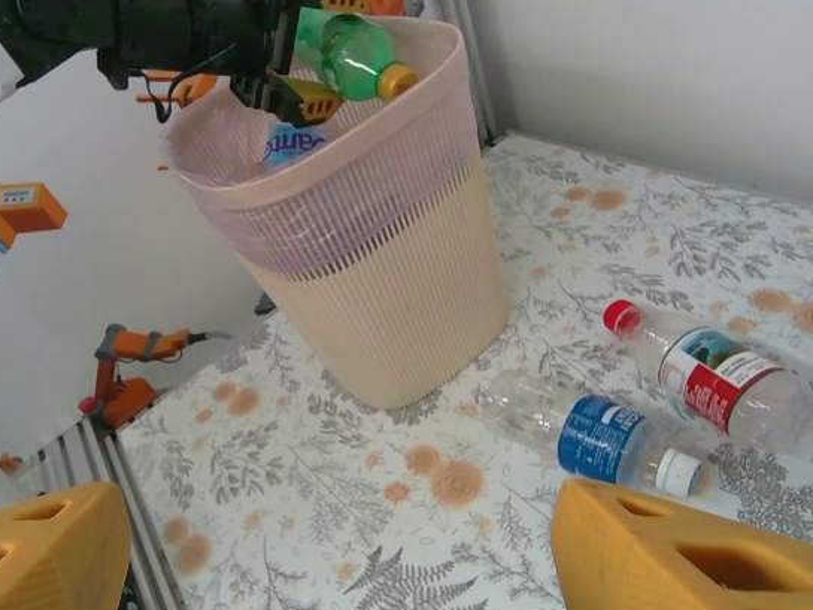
Moving the green bottle at x=343, y=48 only sideways to close the gap with the blue-labelled bottle at x=597, y=436, does it go left or right?
Answer: right
When the blue-labelled bottle at x=597, y=436 is pulled away from the green bottle at x=343, y=48, which side of the blue-labelled bottle at x=597, y=436 goes first, left or right?
Answer: right
A crop window starts centred on the image; to move it farther from the red-capped bottle at x=716, y=381, should it slide left or right?
Answer: left
